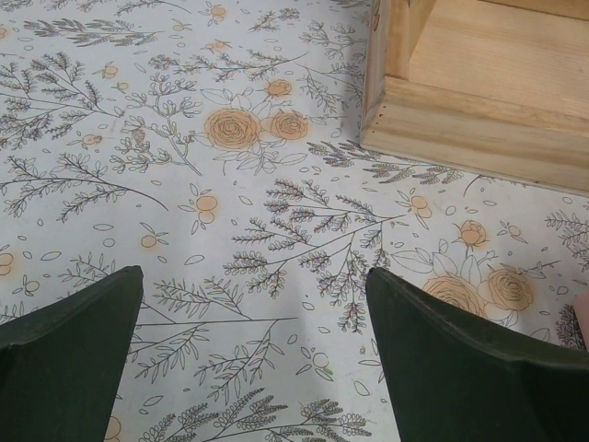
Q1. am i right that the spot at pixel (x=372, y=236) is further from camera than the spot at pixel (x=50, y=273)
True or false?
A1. true

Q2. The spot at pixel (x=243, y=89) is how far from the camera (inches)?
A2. The spot at pixel (x=243, y=89) lies at roughly 11.8 inches from the camera.

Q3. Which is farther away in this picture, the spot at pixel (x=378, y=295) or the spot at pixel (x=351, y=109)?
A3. Out of the spot at pixel (x=378, y=295) and the spot at pixel (x=351, y=109), the one further from the camera is the spot at pixel (x=351, y=109).

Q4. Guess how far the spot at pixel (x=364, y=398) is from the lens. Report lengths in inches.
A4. Measured from the camera, the spot at pixel (x=364, y=398) is 7.8 inches away.

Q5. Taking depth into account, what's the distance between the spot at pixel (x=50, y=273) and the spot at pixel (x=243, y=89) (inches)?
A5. Measured in 3D, the distance from the spot at pixel (x=50, y=273) to the spot at pixel (x=243, y=89) is 7.3 inches.

